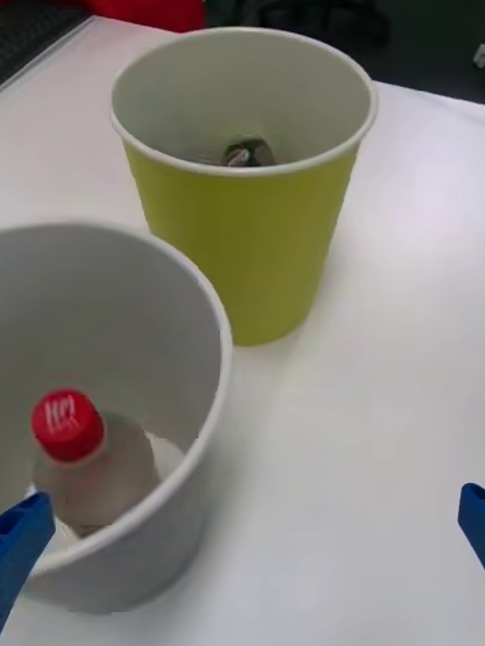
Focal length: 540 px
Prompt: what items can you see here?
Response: A yellow-green bin with a small item in it, a grey-white bin holding a red-capped bottle, a white table and blue gripper tips.

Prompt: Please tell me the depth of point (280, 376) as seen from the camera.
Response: Roughly 527 mm.

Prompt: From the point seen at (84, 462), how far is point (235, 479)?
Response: Roughly 195 mm.

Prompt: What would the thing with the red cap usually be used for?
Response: It's a bottle, normally used to hold a drink.

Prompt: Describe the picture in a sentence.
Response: Two round open-topped containers, one yellow-green and one pale grey, stand on a white table with an item inside each, and blue gripper tips show at the left and right edges.

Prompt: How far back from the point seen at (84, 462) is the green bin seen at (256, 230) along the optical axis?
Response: Roughly 109 mm.

